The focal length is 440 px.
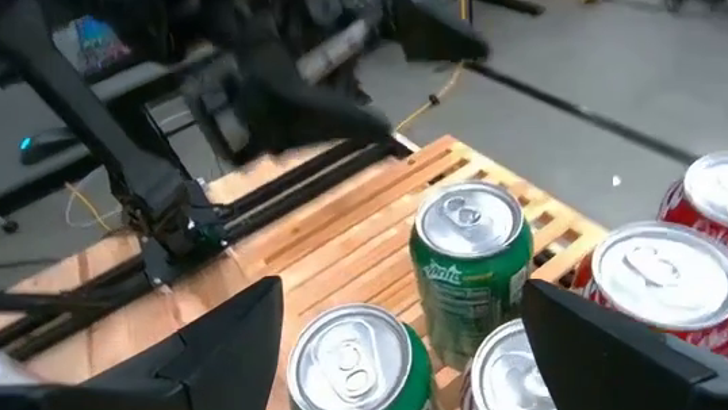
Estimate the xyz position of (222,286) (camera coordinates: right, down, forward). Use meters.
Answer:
(-0.204, 0.117, 0.632)

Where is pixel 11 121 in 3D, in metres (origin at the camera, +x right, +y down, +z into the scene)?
(-0.868, -0.206, 1.093)

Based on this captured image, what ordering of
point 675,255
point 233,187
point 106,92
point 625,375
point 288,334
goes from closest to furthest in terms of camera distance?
1. point 625,375
2. point 675,255
3. point 288,334
4. point 233,187
5. point 106,92

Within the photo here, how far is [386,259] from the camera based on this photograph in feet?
1.247

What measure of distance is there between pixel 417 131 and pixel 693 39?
60.96 inches

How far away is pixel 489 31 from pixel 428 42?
9.534 feet

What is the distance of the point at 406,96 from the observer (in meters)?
2.524

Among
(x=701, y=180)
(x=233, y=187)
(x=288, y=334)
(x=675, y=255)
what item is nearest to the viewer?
(x=675, y=255)

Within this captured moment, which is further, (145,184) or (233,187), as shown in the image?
(233,187)

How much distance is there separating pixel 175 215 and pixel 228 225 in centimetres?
9.5

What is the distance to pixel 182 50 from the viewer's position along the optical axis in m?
0.324

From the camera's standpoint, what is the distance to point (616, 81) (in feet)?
7.129

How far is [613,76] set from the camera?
2.216 m

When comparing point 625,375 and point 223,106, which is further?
point 223,106

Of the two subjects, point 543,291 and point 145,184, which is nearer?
point 543,291

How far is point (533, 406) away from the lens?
0.152 meters

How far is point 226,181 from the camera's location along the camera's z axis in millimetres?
817

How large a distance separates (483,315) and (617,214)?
1.622 meters

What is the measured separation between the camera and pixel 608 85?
2.172 metres

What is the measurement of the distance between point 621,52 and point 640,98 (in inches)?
18.23

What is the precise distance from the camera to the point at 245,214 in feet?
2.368

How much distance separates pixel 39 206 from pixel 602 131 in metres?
2.997

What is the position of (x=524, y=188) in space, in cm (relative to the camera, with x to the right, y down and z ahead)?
(14.7, -1.5, 39.9)
